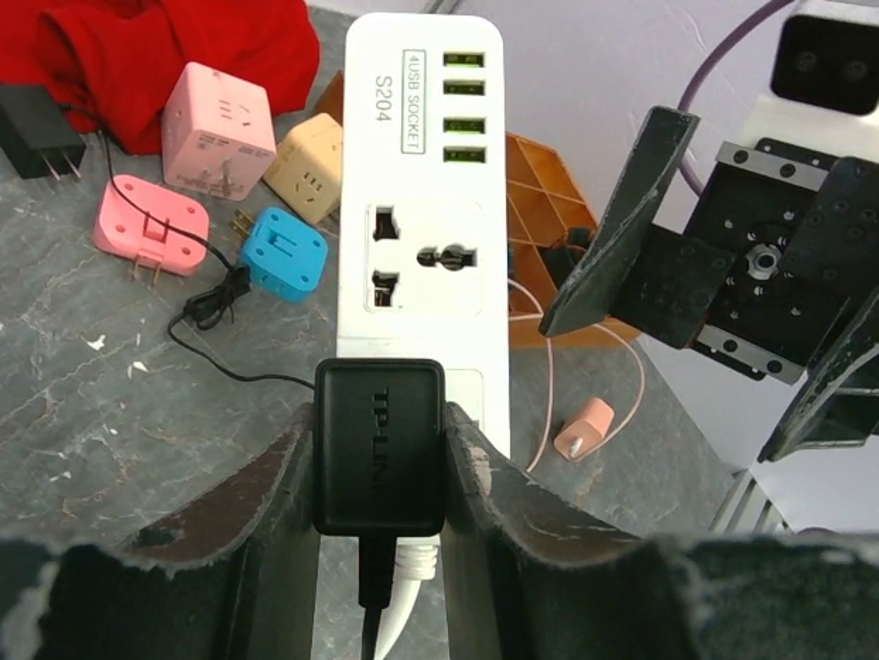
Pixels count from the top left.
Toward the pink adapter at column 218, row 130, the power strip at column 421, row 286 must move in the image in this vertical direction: up.
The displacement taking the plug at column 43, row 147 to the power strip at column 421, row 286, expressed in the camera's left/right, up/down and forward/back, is 20.5 centimeters right, 9.4 centimeters down and 17.0 centimeters back.
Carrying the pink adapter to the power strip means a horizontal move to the right in the frame.
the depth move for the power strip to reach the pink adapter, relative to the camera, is farther
